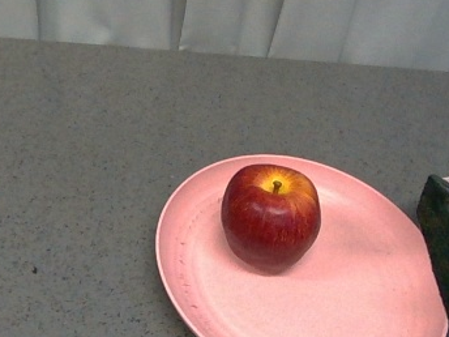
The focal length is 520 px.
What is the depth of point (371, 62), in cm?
74.5
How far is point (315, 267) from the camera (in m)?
0.430
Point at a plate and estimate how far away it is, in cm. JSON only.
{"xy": [346, 325], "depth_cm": 38.6}
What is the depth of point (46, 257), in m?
0.432
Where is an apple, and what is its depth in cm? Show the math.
Pixel: (270, 212)
Endpoints: (253, 265), (286, 167)
Apparent span = sqrt((286 - 253)**2 + (265 - 167)**2) = 103 px
Physical span ~ 8.2 cm
Depth = focal length * physical span / apparent span = 520 * 8.2 / 103 = 41.4 cm
